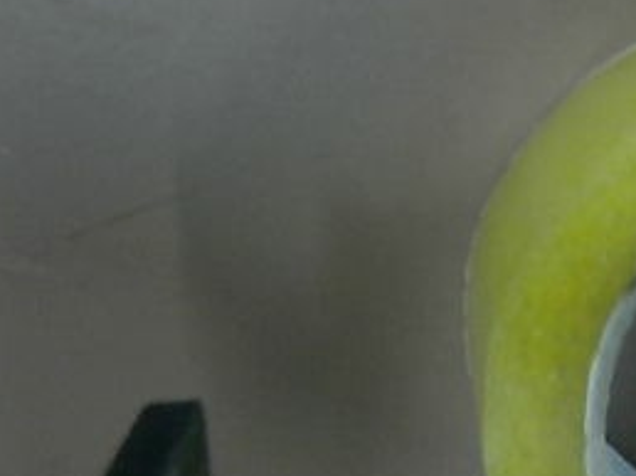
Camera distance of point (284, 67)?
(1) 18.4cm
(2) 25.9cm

1

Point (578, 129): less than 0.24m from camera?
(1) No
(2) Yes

2

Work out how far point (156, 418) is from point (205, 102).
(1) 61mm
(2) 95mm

1

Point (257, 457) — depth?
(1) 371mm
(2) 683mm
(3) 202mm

3

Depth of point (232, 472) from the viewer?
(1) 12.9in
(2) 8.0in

2

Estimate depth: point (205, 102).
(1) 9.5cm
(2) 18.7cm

2

